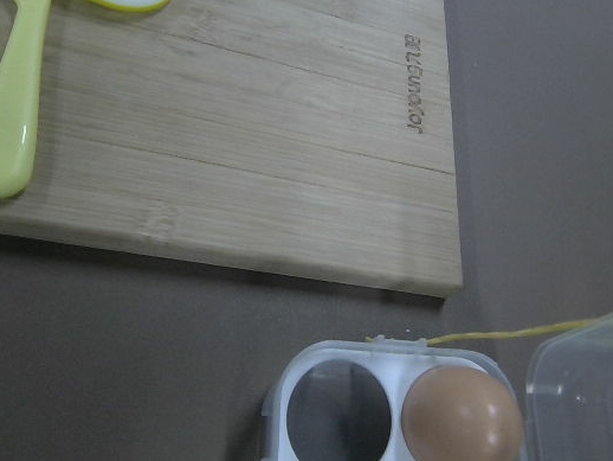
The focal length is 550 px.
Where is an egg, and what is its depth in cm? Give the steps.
Position in the image: (459, 416)
Edge pixels: (401, 419), (521, 419)
Apparent span = 521 - 401 = 120 px
Real span: about 4.4 cm
Distance from the camera = focal length * real span / apparent span = 550 * 4.4 / 120 = 20.2 cm
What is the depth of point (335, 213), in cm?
26.1
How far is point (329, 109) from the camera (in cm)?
28.7
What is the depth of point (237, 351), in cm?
23.3
